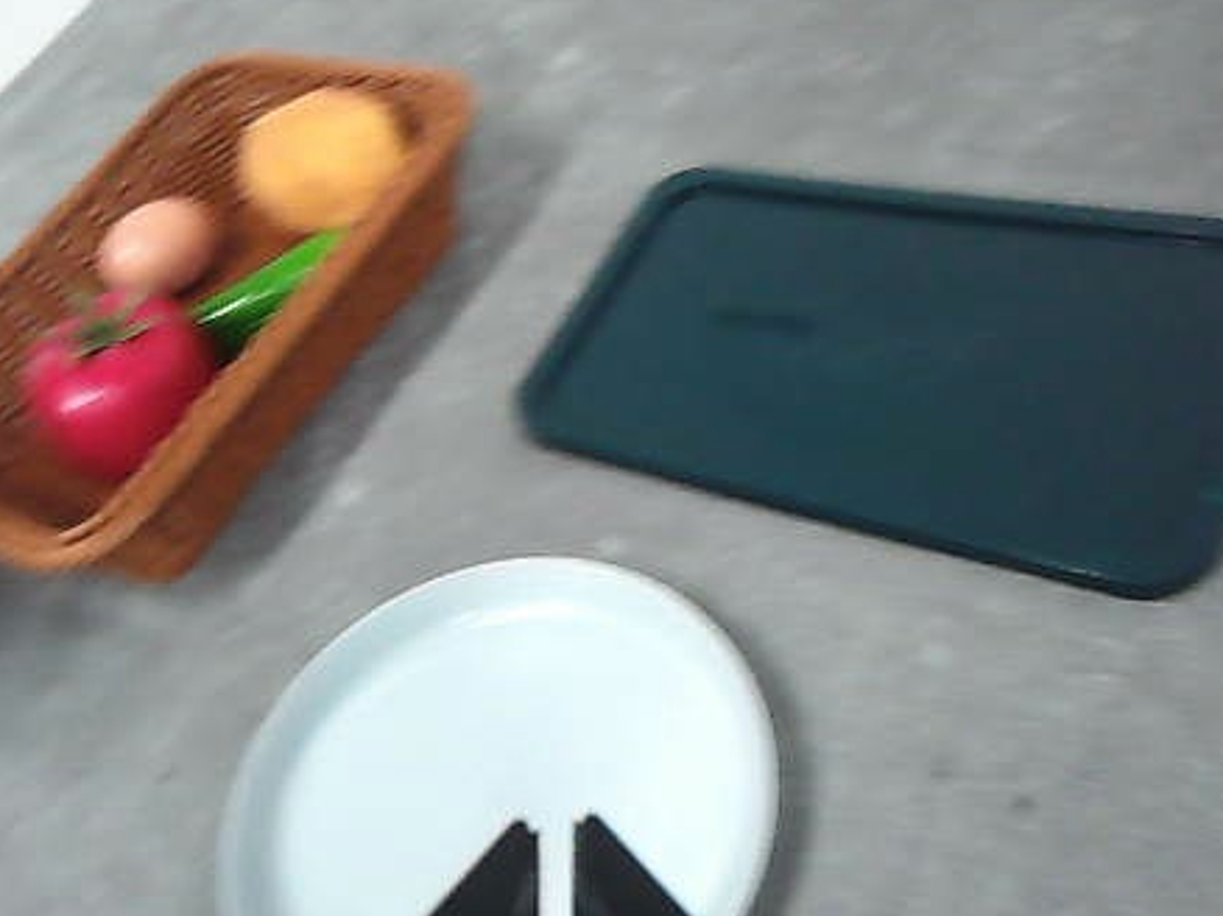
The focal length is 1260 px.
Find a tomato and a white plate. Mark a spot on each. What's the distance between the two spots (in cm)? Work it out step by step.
Tomato: pixel (121, 367), depth ≈ 51.1 cm
White plate: pixel (543, 688), depth ≈ 43.8 cm
Gap in the image plane ≈ 21.1 cm
Depth gap = 51.1 − 43.8 = 7.3 cm
Total distance = √(gap in the image plane² + depth gap²) = √(21.1² + 7.3²) = 22.3 cm
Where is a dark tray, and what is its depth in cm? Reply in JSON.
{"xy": [1034, 386], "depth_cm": 44.5}
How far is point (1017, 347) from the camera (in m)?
0.457
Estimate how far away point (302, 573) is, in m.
0.514
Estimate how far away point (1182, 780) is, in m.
0.356
